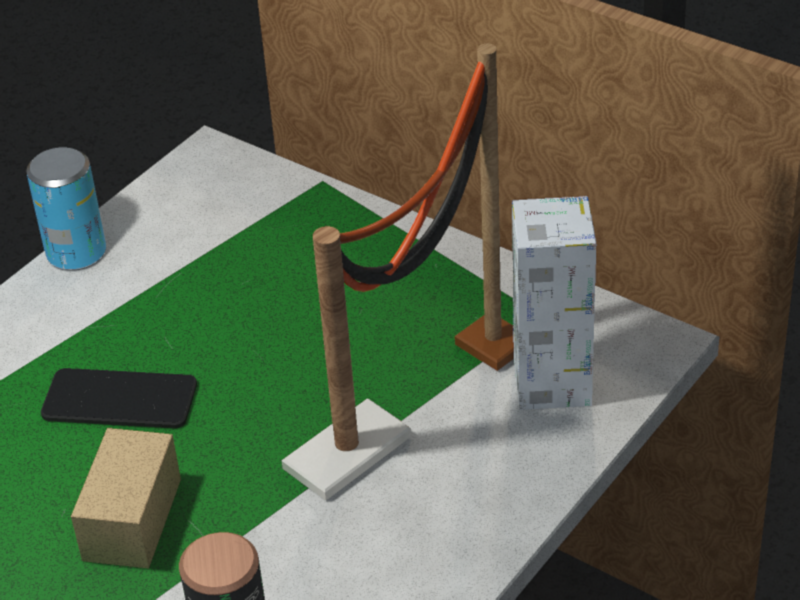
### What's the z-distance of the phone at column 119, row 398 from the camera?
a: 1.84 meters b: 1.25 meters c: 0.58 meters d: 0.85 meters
a: 1.84 meters

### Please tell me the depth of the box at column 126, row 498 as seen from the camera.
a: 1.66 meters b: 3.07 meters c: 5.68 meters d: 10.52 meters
a: 1.66 meters

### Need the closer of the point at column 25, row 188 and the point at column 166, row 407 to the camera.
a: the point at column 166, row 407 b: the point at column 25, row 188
a: the point at column 166, row 407

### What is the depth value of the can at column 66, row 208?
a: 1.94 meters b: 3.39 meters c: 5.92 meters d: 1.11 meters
a: 1.94 meters

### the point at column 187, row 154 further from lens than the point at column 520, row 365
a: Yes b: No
a: Yes

